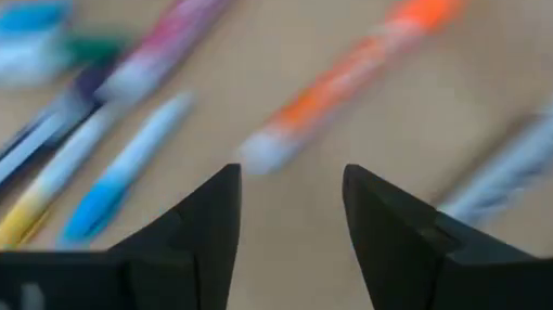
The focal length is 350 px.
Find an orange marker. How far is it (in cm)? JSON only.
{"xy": [426, 11], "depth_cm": 16.3}
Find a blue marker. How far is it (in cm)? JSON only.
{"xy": [98, 208], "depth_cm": 17.1}
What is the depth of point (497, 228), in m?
0.158
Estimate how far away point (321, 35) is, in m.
0.173
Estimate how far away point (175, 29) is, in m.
0.180
